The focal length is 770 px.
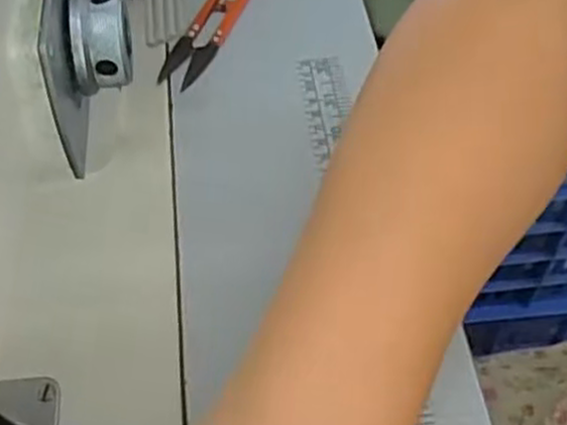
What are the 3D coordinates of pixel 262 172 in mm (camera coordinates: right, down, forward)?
(-12, -22, 408)

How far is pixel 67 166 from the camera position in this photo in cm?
26.3

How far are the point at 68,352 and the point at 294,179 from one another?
5.61 inches

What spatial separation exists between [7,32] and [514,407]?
40.4 cm

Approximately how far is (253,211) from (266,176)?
0.023 metres

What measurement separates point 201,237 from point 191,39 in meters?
0.139

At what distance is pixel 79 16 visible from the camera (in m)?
0.255

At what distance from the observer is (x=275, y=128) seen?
422 millimetres

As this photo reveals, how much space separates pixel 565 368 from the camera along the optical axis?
1.762ft

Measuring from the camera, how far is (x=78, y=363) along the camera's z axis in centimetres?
35.0

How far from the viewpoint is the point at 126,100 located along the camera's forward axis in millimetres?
436

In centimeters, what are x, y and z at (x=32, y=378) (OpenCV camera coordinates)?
(-11.1, 7.2, 34.1)

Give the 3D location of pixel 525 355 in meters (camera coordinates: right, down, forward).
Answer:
(0.163, 0.095, 0.553)

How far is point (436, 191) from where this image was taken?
253 millimetres

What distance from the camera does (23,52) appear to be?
223mm

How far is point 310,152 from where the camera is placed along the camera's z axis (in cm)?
41.5

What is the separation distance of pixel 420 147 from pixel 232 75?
0.206 meters
